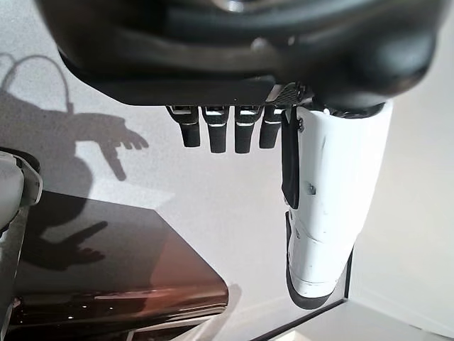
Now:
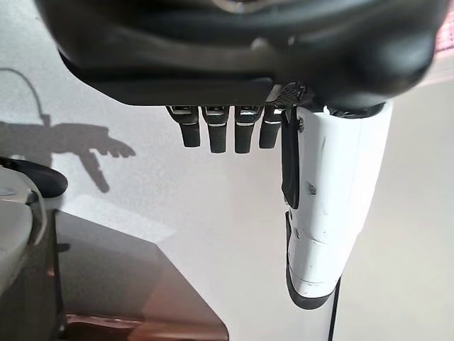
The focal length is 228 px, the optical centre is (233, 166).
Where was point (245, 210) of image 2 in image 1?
[246, 163]
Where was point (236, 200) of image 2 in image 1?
[234, 155]
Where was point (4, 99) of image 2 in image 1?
out of view
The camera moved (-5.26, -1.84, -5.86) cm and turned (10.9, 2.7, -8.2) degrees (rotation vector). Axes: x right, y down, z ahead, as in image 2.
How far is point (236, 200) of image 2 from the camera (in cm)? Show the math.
In image 1: (234, 155)
Lens distortion: small
Without the rotation = (234, 155) rotated by (-10.9, -2.7, 8.2) degrees = (222, 198)
Disparity in x = 222 - 236 = -14 px
Pixels from centre = 222 - 233 = -11 px
Depth = (focal length · move right - pixels from centre · move ahead) / disparity = (228 · (-5.26) - (-11) · (-5.86)) / (-14) = (-1199.28 - 64.46) / (-14) = -1263.74 / (-14) = 90.3 cm
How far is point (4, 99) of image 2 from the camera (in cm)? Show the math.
In image 1: out of view, so can't triangulate
Estimated depth ≈ 45.7 cm
